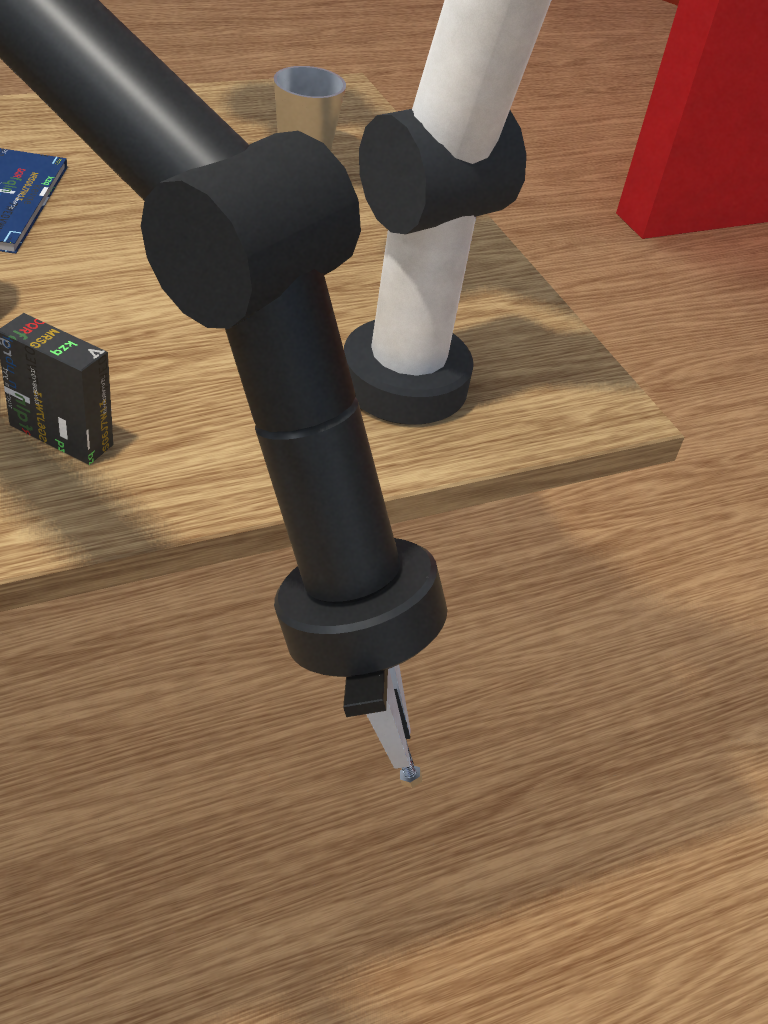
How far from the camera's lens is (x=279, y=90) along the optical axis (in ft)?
3.553

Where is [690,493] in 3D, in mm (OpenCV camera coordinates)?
(580, -35, 2121)

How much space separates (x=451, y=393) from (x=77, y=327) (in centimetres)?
31.1

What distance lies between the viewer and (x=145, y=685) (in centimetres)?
165.9

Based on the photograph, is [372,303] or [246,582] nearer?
[372,303]

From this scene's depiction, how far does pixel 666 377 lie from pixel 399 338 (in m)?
1.651

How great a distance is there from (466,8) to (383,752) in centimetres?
116.4

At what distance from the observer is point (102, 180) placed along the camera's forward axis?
1.082 meters

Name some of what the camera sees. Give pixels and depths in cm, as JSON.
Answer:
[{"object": "cup", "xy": [309, 109], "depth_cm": 108.3}]

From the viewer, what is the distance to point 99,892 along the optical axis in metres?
1.426

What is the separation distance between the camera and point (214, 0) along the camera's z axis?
3.527 meters

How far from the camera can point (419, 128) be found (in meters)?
0.727

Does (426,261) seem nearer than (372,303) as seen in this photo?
Yes

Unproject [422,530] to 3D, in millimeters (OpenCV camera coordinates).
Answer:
(67, 32, 1962)

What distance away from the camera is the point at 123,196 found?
1.066 meters

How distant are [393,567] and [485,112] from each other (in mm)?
382

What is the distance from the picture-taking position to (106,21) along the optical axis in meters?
0.393

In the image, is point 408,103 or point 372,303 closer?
point 372,303
